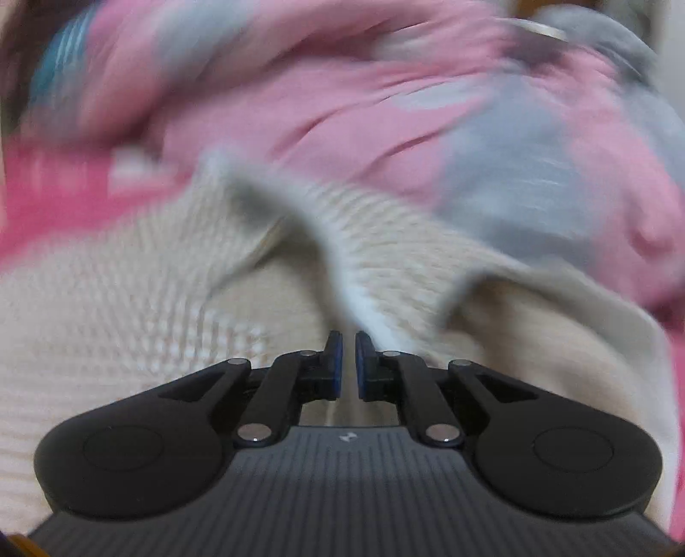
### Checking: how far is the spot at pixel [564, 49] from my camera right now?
0.304 m

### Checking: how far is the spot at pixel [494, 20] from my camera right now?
0.367 m

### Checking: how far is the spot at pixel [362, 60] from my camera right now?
0.386 m

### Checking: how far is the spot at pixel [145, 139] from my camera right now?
0.364 m

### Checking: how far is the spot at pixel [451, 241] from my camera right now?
0.207 m

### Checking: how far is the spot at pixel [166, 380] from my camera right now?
0.162 m

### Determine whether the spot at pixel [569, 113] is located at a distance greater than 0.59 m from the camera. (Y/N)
N

